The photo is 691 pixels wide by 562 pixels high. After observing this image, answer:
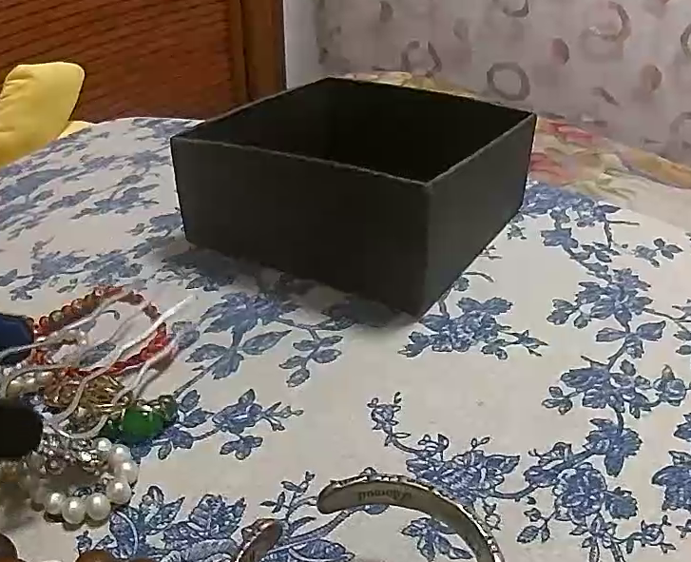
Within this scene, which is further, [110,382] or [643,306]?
[643,306]

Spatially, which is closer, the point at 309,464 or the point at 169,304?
the point at 309,464

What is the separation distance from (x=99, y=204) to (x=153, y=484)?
0.748 feet

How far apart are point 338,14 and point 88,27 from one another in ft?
4.654

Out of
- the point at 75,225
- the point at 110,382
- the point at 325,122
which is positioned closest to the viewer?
the point at 110,382

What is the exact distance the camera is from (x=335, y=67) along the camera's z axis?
2302mm

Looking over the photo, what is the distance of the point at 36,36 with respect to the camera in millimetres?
852

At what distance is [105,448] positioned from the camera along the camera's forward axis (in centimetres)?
16.6

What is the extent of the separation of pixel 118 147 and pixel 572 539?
0.418 meters

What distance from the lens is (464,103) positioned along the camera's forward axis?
0.300 m

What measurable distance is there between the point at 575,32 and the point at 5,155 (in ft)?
5.840

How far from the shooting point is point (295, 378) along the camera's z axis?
0.199m

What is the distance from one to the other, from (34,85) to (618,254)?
652mm

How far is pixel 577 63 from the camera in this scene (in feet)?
5.972

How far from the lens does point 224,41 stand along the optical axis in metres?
1.283

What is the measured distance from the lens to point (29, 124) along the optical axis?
24.67 inches

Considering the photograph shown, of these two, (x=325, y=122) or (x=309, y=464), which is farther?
(x=325, y=122)

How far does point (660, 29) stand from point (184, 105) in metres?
1.472

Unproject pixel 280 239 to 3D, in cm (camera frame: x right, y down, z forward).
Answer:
(-2.7, -1.8, 24.5)

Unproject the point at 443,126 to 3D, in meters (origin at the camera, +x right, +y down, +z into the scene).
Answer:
(0.052, -0.086, 0.311)

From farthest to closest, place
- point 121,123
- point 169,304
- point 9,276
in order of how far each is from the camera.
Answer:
point 121,123
point 9,276
point 169,304

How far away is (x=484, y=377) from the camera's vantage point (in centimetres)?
19.8

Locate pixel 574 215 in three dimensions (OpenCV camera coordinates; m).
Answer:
(0.126, -0.042, 0.312)
